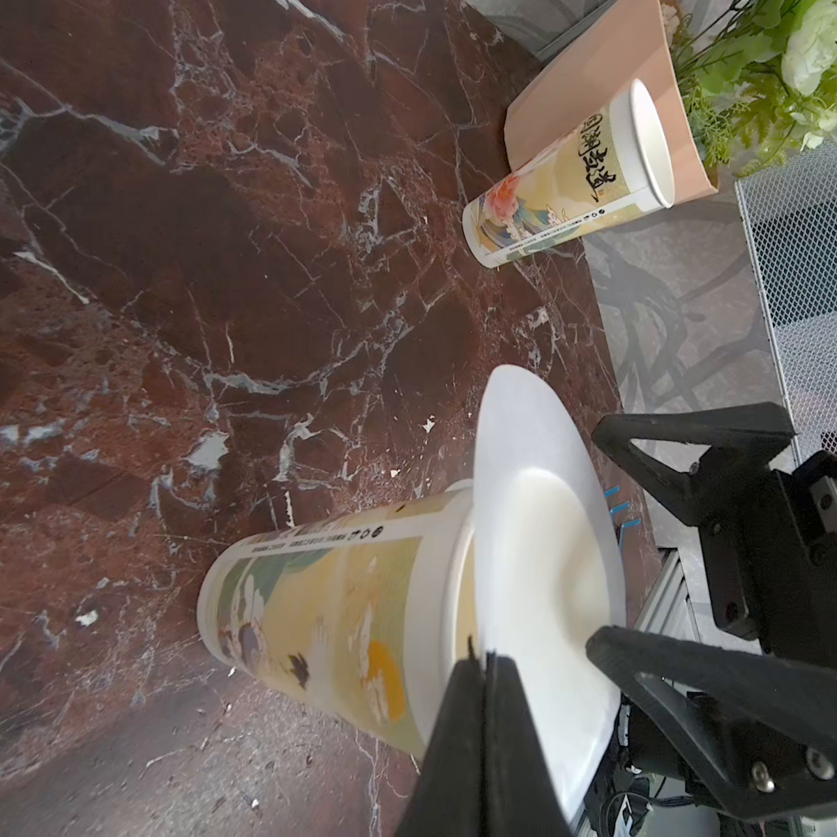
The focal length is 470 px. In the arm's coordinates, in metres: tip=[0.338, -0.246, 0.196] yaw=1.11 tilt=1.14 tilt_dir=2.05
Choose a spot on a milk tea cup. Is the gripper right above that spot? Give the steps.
Milk tea cup: pixel (326, 616)
Spot straight below the gripper: (408, 673)
Gap right in the image ≈ 0.008 m (as if seen from straight overhead; perspective puts the point's pixel left of the landing spot)
Gap up in the image ≈ 0.011 m
Image right, in the arm's axes = (cos(yaw), sin(yaw)) = (cos(1.11), sin(1.11)) = (0.445, 0.896)
Image up, in the arm's axes = (-sin(yaw), cos(yaw)) = (-0.896, 0.445)
Move = gap right · image right + gap up · image up = 0.008 · (0.445, 0.896) + 0.011 · (-0.896, 0.445) = (-0.006, 0.012) m
Goal = tip + move = (0.338, -0.246) + (-0.006, 0.012) = (0.332, -0.234) m
Length of the move = √((-0.006)² + 0.012²) = 0.013 m
Lined up (within 0.02 m)? 0.013 < 0.02, so yes
